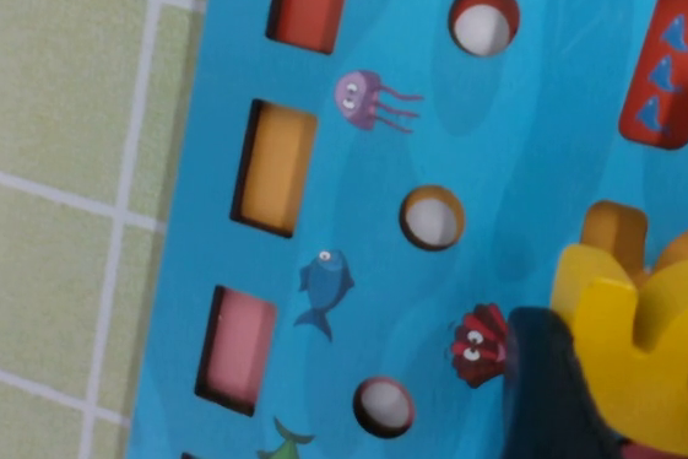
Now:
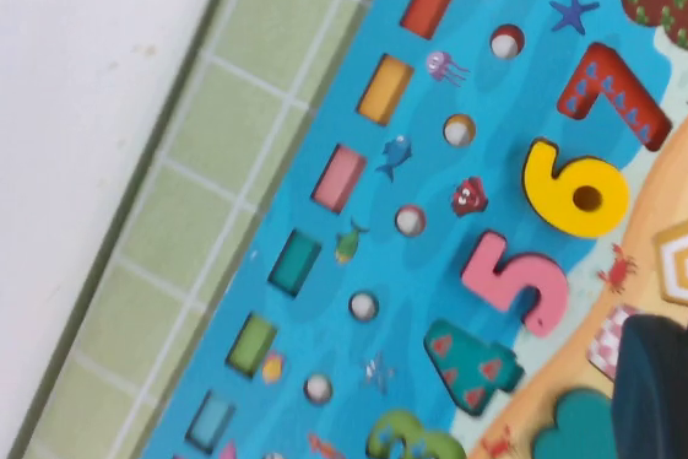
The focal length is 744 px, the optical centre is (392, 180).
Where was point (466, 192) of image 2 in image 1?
[476, 336]
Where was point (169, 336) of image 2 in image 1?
out of view
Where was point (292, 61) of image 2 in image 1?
[108, 147]
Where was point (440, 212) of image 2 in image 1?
[436, 383]
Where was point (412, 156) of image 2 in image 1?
[355, 285]
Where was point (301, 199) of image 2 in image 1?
[179, 399]
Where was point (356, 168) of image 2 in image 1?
[263, 325]
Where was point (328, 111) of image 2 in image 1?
[182, 229]
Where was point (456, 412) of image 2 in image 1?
out of view
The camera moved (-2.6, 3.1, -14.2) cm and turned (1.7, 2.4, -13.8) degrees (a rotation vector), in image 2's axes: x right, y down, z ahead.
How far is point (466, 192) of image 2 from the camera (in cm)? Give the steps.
In image 1: (476, 336)
Lens distortion: small
Without the rotation = (476, 336) rotated by (-1.7, -2.4, 13.8) degrees = (403, 370)
Disparity in y = 370 - 192 = 178 px
Pixels from centre = 370 - 180 = 190 px
Depth = (focal length * move down - pixels from centre * move ahead) / disparity = (744 * 3.1 - 190 * (-14.2)) / 178 = (2306.4 - (-2698)) / 178 = 5004.4 / 178 = 28.1 cm
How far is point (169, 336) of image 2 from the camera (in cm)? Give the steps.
In image 1: out of view, so can't triangulate
Depth by eye ≈ 32.8 cm
